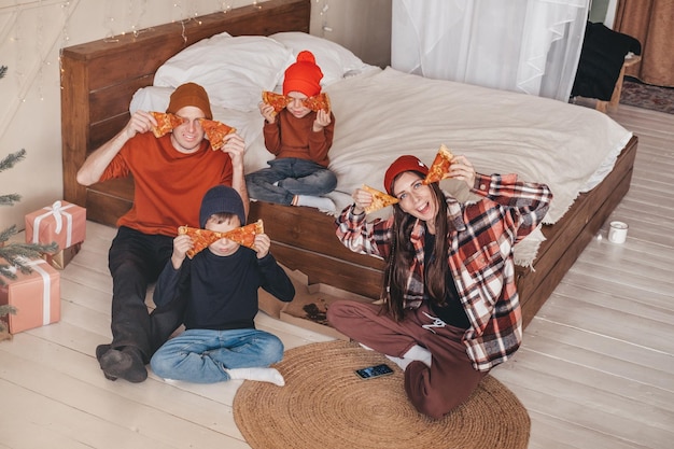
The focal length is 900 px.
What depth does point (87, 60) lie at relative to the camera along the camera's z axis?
3408mm

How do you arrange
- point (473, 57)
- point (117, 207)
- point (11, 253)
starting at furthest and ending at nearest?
point (473, 57)
point (117, 207)
point (11, 253)

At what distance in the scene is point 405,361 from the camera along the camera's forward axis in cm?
276

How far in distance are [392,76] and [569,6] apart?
912 mm

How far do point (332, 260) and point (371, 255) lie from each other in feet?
0.64

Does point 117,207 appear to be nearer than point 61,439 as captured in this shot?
No

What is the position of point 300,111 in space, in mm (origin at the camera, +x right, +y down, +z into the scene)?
(-129, -404, 3230)

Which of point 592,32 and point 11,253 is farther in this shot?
point 592,32

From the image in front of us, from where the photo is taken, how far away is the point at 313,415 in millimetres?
2516

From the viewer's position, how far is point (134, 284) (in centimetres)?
288

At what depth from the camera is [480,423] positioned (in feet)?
8.33

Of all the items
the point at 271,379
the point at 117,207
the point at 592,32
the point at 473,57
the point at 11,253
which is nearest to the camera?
the point at 11,253

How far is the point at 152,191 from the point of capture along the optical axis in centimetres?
307

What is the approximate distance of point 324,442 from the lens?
2.39 metres

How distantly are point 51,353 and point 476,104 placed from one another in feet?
7.46

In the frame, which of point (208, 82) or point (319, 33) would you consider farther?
point (319, 33)

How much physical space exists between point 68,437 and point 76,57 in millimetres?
1629

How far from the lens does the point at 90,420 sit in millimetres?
2400

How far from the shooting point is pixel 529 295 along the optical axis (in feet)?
9.88

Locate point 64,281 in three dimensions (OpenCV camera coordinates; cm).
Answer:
(-95, 20, 314)

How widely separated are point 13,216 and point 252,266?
4.17 feet

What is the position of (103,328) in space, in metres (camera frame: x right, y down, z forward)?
(-0.74, 0.33, 2.87)

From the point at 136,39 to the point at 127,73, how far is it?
5.9 inches
